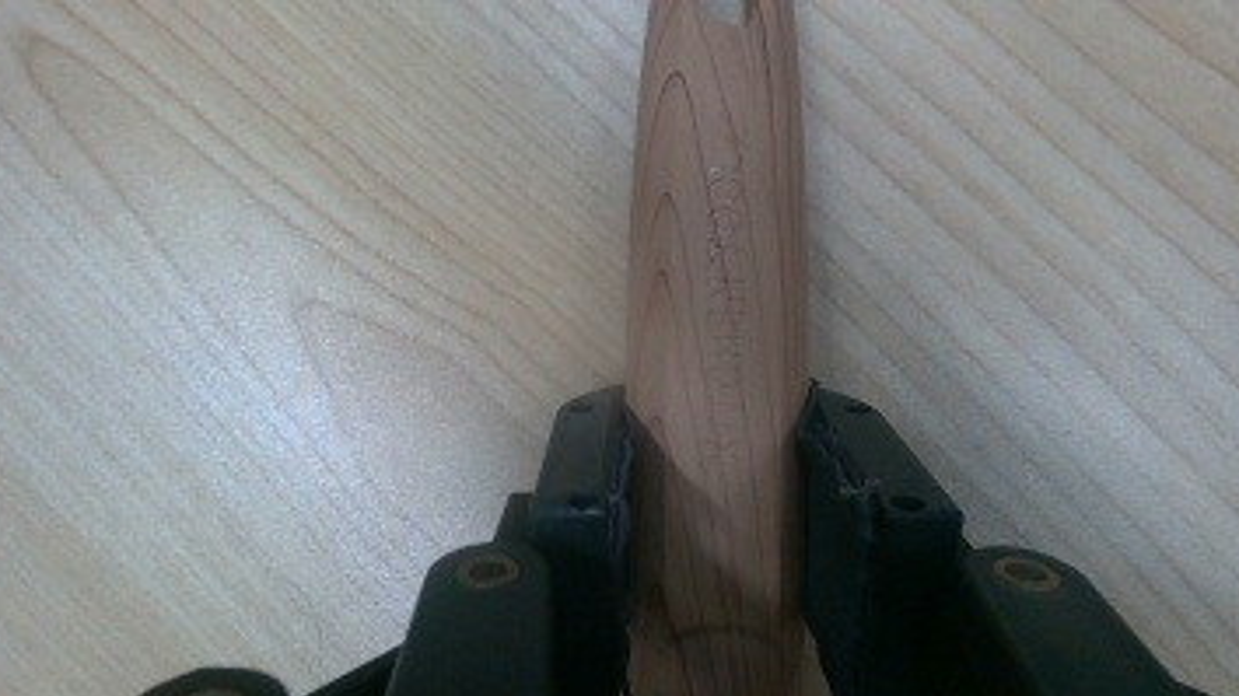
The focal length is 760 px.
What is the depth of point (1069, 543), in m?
0.112
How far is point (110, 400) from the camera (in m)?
0.115
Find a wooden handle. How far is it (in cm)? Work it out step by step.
Position in the image: (715, 306)
Edges: (628, 379), (806, 379)
Size in pixels = 806 - 628 = 178 px
True size ~ 2.1 cm
Distance from the camera = focal length * true size / size in pixels = 760 * 2.1 / 178 = 9.0 cm
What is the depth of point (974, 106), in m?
0.114
